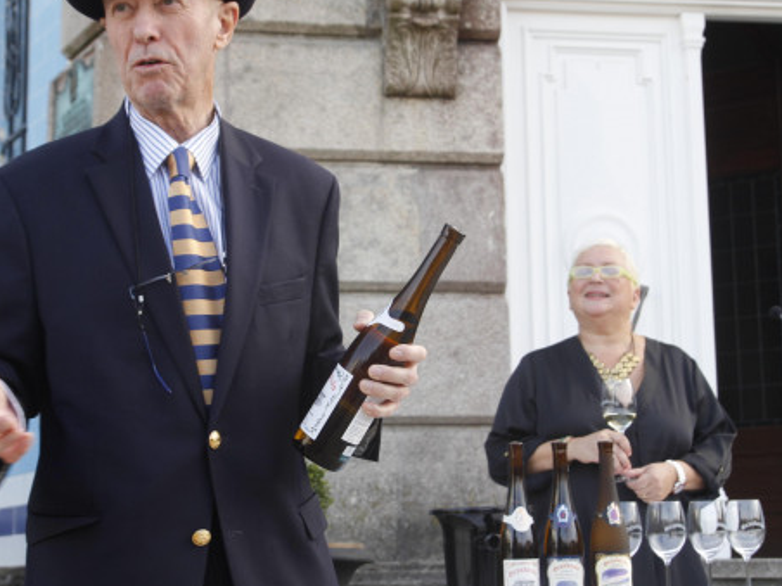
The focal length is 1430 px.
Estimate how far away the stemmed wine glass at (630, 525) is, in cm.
407.8
